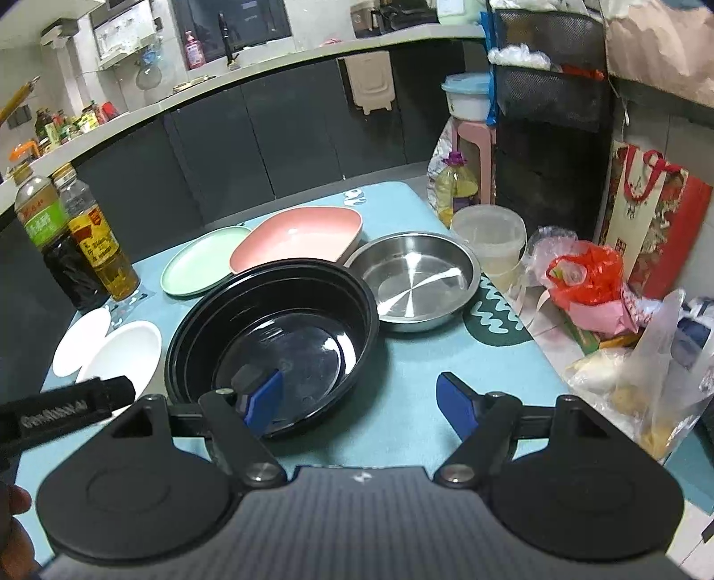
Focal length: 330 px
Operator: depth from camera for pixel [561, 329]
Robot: About 858 mm
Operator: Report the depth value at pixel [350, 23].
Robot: About 1506 mm
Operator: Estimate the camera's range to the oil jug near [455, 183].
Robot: About 1098 mm
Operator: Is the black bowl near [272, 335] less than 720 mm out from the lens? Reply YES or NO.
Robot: YES
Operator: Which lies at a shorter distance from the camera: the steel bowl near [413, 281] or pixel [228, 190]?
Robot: The steel bowl near [413, 281]
